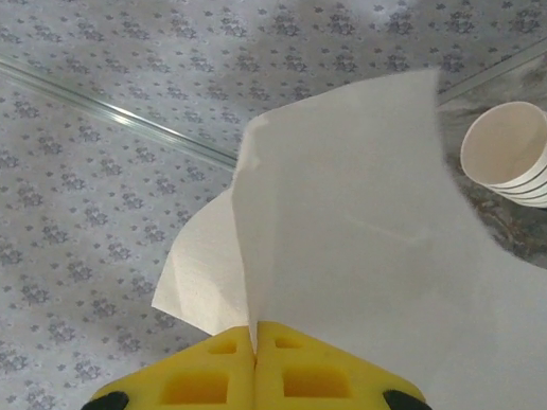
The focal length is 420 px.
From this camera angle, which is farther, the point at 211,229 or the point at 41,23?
the point at 41,23

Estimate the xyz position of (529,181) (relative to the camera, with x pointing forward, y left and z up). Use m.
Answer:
(0.401, -0.241, 0.022)

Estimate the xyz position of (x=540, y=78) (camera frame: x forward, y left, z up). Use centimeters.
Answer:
(59.6, -37.7, 17.9)

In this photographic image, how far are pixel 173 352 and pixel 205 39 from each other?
2.047 ft

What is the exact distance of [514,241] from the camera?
1.835ft

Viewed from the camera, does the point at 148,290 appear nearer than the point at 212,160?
Yes

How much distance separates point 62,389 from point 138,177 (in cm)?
44.1

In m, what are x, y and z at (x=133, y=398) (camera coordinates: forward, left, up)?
(0.062, 0.021, -0.029)

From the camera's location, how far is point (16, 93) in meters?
0.801

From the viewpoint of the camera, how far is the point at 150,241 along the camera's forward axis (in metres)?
0.895

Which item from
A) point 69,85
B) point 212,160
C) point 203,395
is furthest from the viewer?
point 212,160

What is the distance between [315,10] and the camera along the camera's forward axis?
619 millimetres

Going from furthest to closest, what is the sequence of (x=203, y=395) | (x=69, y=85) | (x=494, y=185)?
1. (x=69, y=85)
2. (x=494, y=185)
3. (x=203, y=395)

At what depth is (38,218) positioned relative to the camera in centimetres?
77.4

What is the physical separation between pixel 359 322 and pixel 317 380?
0.090 meters

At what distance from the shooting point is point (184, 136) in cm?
99.0

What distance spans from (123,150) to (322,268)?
33.33 inches

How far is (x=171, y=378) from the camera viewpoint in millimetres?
70

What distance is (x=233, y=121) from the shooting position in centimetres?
91.9

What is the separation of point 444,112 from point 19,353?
85.1 cm

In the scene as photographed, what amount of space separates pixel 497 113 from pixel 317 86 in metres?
0.401

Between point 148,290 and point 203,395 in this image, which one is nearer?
point 203,395

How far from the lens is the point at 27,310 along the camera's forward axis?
0.728 m
